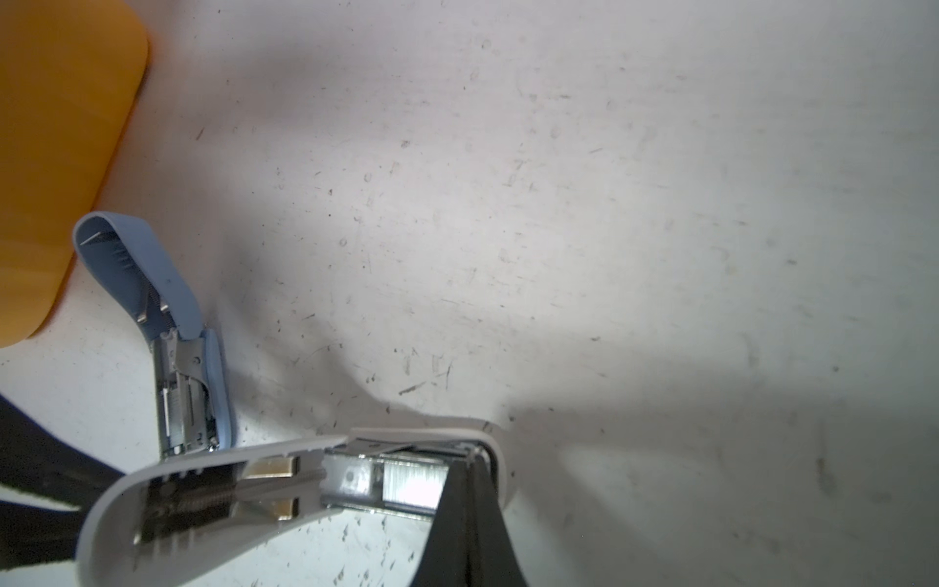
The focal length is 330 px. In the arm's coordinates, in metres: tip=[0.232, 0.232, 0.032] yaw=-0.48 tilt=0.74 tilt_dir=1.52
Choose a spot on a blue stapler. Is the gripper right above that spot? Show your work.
Blue stapler: pixel (187, 315)
Going straight down, the gripper lands at: (481, 460)
Offset right in the picture ≈ -0.131 m
Offset up in the picture ≈ 0.049 m
Picture right, in the arm's axes = (cos(yaw), sin(yaw)) = (cos(-0.48), sin(-0.48)) = (0.887, -0.462)
Picture up, in the arm's axes = (-sin(yaw), cos(yaw)) = (0.462, 0.887)
Move = offset right * picture right + offset up * picture up = -0.131 * (0.887, -0.462) + 0.049 * (0.462, 0.887) = (-0.094, 0.104) m
Target = tip + move = (0.232, 0.232) + (-0.094, 0.104) = (0.138, 0.336) m
Length of the move = sqrt((-0.094)^2 + 0.104^2) = 0.140 m
Lined up (within 0.02 m)? 0.140 >= 0.02, so no
